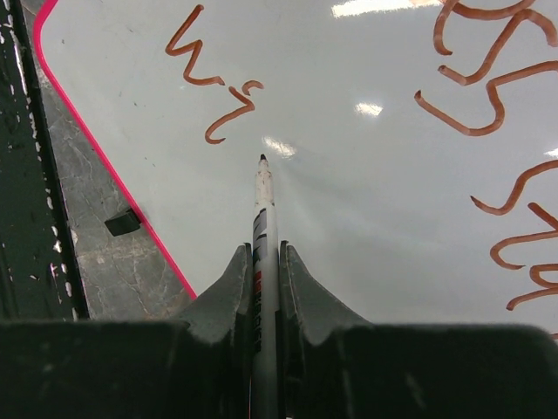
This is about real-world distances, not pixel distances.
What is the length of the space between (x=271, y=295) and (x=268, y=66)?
119mm

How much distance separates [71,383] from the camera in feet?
0.10

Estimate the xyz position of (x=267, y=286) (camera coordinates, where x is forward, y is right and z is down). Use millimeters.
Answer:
(99, -3, 20)

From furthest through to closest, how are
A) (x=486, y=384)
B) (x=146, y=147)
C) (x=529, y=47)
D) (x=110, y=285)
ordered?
(x=110, y=285) → (x=146, y=147) → (x=529, y=47) → (x=486, y=384)

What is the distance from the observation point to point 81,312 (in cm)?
28.7

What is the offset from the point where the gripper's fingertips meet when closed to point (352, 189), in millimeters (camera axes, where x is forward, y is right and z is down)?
(34, 40, -27)

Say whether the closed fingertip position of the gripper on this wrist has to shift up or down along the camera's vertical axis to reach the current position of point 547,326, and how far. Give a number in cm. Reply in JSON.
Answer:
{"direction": "down", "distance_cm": 3.6}

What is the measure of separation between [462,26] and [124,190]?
0.716 ft

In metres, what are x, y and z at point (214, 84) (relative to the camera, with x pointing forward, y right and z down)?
(0.191, -0.033, -0.064)

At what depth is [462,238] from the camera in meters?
0.17

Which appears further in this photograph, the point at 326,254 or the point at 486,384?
the point at 326,254

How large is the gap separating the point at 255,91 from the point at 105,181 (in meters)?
0.15

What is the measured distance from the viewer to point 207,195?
0.742 ft

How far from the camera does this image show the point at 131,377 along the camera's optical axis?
0.100 feet

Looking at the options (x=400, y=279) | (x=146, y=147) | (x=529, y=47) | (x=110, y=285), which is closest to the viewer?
(x=529, y=47)

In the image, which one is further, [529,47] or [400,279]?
[400,279]

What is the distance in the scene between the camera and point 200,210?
23.4 centimetres

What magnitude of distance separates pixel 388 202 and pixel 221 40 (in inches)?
4.33

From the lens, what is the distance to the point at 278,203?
0.674 feet

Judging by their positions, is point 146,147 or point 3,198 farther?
point 3,198

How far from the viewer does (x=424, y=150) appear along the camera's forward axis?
6.35 inches

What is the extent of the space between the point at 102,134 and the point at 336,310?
215 mm

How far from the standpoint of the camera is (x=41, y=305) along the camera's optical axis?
0.28 metres

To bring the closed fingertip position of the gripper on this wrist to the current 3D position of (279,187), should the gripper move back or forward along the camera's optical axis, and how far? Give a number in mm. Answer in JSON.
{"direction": "forward", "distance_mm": 52}

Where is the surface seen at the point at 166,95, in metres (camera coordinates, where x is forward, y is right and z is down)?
(0.207, -0.062, -0.063)

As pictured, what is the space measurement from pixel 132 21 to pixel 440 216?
18.3cm

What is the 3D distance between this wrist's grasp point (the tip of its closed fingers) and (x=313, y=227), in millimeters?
58
